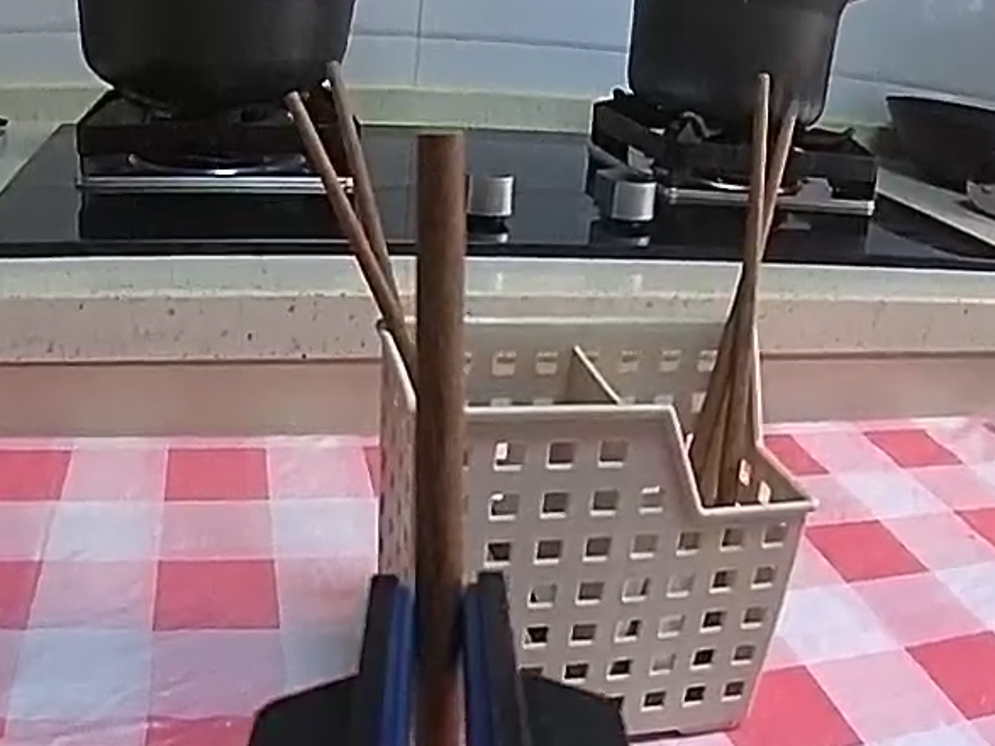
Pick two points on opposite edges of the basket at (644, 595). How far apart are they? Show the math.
Real span ≈ 16.1 cm
Edges: (635, 738), (639, 324)
Span in pixels = √((639 - 635)² + (738 - 324)²) = 414 px
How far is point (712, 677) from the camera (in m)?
0.376
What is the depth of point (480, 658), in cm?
10.6
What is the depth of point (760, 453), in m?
0.389
